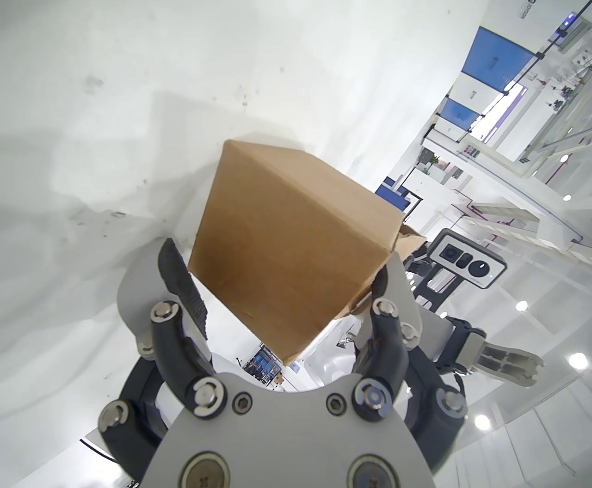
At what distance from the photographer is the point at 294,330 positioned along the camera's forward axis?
108 mm

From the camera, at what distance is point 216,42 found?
0.212 ft

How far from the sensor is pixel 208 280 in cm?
12.2

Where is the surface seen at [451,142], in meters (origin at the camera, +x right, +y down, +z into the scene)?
(4.157, -2.754, 5.415)

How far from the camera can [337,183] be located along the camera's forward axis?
0.121 meters

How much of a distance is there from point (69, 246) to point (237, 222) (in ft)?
0.196

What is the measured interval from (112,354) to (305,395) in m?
0.130

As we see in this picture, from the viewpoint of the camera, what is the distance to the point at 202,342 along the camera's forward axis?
8.3 cm

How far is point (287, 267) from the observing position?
0.099 metres

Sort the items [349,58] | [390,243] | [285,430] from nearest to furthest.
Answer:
[285,430] < [390,243] < [349,58]

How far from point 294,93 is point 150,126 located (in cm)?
7.5

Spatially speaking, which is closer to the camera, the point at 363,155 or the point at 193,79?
the point at 193,79

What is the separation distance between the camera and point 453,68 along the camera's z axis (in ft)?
1.256

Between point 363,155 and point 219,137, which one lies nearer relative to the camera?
point 219,137

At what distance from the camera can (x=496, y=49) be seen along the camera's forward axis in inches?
106.73

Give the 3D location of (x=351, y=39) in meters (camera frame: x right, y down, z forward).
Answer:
(0.034, -0.115, 0.114)

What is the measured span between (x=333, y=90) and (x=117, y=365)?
0.741ft

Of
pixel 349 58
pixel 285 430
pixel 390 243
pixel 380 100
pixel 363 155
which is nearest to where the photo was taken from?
pixel 285 430

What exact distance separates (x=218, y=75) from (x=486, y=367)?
0.229 m

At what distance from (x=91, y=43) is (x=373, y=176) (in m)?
0.472

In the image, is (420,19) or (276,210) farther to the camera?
(420,19)

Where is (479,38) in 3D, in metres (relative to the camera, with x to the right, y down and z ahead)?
(2.723, -3.012, 2.755)

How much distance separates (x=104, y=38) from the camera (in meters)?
0.044
